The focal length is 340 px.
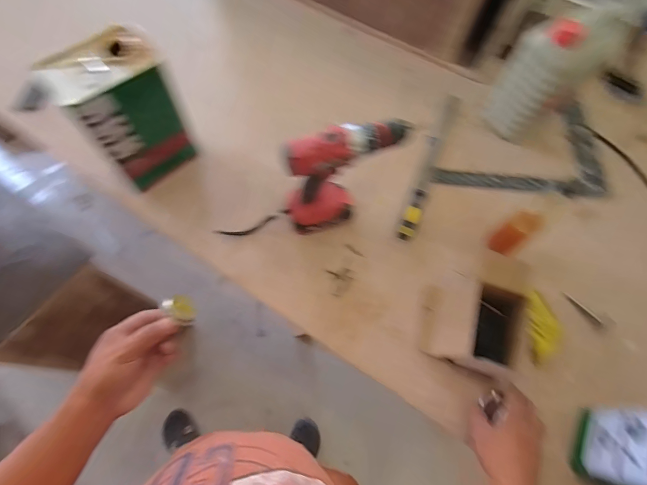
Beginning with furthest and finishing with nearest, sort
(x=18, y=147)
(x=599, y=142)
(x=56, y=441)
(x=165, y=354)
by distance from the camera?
(x=18, y=147) → (x=599, y=142) → (x=165, y=354) → (x=56, y=441)

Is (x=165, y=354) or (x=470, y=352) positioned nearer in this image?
(x=165, y=354)

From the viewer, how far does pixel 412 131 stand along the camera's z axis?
1.733ft

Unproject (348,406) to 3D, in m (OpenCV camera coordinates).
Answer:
(0.082, 0.544, 1.136)

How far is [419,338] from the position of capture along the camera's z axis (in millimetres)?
571

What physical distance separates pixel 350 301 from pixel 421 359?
0.150 m

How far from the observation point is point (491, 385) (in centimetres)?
55.3

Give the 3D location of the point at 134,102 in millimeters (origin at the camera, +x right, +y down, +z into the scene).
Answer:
(-290, -215, 525)

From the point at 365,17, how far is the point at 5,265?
93.7 cm

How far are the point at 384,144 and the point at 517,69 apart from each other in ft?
1.354

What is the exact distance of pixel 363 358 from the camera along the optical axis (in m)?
0.560

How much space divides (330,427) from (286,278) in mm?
786

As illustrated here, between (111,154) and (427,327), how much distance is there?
1.997 ft

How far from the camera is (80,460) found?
352 mm

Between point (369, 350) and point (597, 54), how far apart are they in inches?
37.56

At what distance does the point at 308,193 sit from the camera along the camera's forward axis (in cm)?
58.0

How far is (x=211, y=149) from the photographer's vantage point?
2.304 ft

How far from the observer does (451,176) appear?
727 millimetres

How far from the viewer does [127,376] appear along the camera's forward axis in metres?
0.381

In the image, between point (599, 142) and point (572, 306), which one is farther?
point (599, 142)

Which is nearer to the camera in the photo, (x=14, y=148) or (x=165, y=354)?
(x=165, y=354)

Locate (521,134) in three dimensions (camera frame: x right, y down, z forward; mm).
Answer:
(427, -233, 740)

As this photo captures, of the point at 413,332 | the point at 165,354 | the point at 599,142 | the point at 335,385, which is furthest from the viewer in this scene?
the point at 335,385
